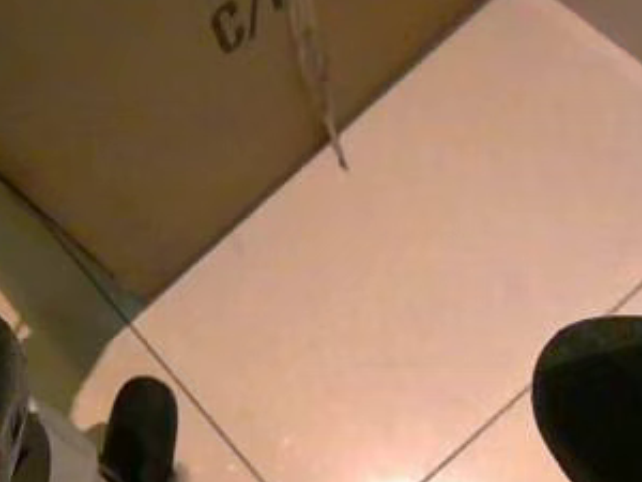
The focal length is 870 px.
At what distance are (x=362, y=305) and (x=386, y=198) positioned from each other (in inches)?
4.07

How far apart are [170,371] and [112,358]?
56 millimetres

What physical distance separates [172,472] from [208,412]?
61 millimetres

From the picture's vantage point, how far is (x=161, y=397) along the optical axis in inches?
28.91

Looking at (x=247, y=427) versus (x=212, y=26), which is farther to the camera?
(x=247, y=427)

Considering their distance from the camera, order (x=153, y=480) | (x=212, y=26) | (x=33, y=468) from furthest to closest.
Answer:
(x=153, y=480), (x=212, y=26), (x=33, y=468)

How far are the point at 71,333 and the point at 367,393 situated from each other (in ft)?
0.919

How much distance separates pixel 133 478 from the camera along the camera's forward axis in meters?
0.688

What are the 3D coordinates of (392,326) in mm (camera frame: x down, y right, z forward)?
(76, 61, 750)

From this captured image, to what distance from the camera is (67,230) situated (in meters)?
0.605

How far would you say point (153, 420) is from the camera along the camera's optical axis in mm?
716

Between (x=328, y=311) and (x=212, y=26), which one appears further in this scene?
(x=328, y=311)

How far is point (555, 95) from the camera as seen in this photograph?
808mm

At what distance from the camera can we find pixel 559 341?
104 mm

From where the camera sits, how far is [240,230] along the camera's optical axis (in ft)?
2.624

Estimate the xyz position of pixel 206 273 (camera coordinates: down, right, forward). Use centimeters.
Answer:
(3.1, -10.7, 78.9)

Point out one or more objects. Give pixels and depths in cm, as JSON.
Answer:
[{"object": "cardboard box", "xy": [191, 46], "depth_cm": 55.6}]

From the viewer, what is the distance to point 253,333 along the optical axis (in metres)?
0.764
